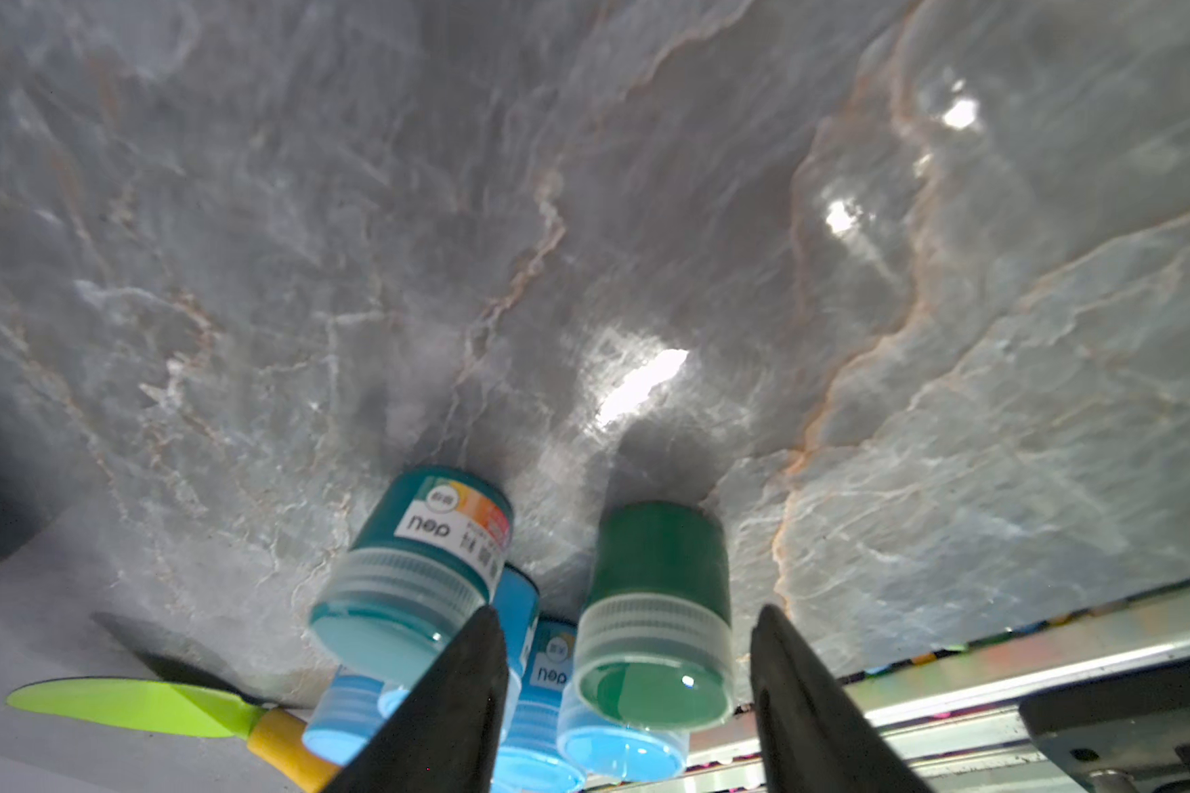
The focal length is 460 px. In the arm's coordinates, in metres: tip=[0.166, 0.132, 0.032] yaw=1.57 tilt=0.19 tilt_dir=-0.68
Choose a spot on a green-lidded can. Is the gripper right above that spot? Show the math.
Green-lidded can: pixel (653, 661)
Where the gripper would land: (623, 637)
Offset right in the image ≈ 0.006 m
Offset up in the image ≈ 0.008 m, ignoring height (the point only appears below the landing spot because of the viewpoint)
Image right, in the arm's axes = (cos(yaw), sin(yaw)) = (cos(1.57), sin(1.57)) = (0.001, 1.000)
Image up, in the arm's axes = (-sin(yaw), cos(yaw)) = (-1.000, 0.001)
Move = offset right × image right + offset up × image up = 0.006 × (0.001, 1.000) + 0.008 × (-1.000, 0.001) = (-0.008, 0.006) m
New position = tip + move = (0.166, 0.132) + (-0.008, 0.006) = (0.158, 0.138) m
Distance to move = √((-0.008)² + 0.006²) = 0.010 m
Lined up (within 0.02 m)? 0.010 < 0.02, so yes
